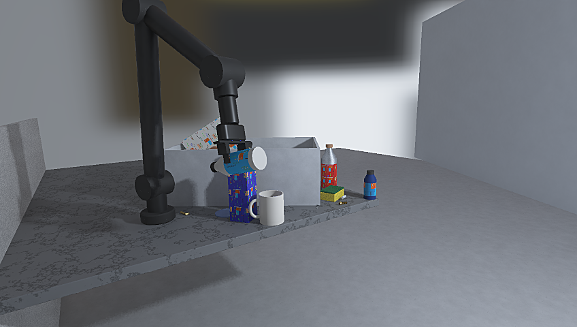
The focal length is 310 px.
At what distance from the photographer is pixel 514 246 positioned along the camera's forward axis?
7.685ft

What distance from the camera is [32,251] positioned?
2.780 feet

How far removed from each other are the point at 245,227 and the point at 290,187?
0.261 metres

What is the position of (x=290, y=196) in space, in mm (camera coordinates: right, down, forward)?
(6, 126, 1184)

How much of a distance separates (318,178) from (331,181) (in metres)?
0.199

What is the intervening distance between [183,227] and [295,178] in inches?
16.90

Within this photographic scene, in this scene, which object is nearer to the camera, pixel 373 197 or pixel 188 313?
pixel 373 197

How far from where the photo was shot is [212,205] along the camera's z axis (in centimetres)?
120.1

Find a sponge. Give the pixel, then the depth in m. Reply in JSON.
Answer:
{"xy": [332, 193], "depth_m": 1.219}

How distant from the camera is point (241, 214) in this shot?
1024 millimetres

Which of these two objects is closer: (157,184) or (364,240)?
(157,184)

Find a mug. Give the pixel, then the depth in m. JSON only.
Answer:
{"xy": [269, 207], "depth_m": 0.985}

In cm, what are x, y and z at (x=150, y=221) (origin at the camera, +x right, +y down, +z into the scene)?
(-45.0, 19.0, 101.4)

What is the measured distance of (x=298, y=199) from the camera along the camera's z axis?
3.889 ft

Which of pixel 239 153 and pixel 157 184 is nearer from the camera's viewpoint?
pixel 239 153

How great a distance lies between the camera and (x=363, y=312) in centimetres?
163.7

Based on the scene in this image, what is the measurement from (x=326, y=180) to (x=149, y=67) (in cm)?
80.3

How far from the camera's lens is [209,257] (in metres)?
2.253

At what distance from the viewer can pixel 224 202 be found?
3.929 feet

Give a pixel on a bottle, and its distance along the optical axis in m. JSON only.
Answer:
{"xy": [241, 162], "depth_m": 0.797}
